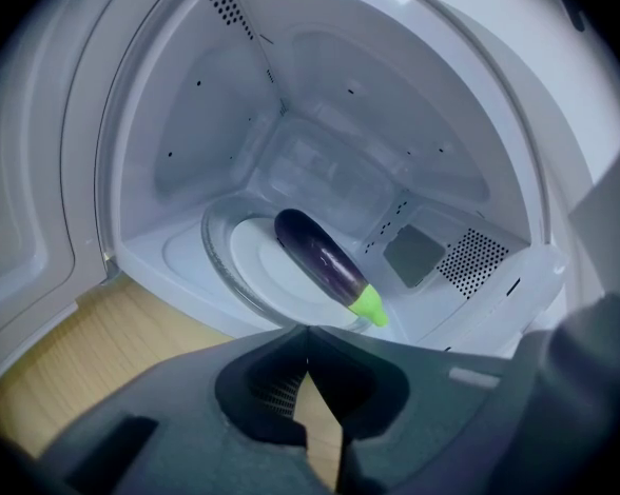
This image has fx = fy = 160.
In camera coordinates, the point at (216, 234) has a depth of one hundred forty-two millimetres.
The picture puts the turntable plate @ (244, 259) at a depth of one hundred twenty-nine millimetres.
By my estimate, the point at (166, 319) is ninety-seven millimetres from the camera.
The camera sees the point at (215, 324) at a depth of one hundred one millimetres.
